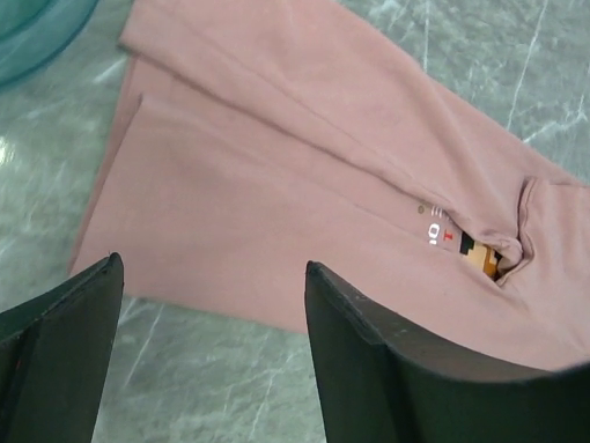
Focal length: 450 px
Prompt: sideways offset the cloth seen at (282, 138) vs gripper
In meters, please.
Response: 0.041 m right, roughly.

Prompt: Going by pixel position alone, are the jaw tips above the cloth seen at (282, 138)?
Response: No.

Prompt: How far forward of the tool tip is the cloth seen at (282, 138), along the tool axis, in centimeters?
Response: Looks like 16.6 cm.

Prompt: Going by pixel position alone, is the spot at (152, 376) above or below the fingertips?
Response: The spot at (152, 376) appears below the fingertips in the picture.

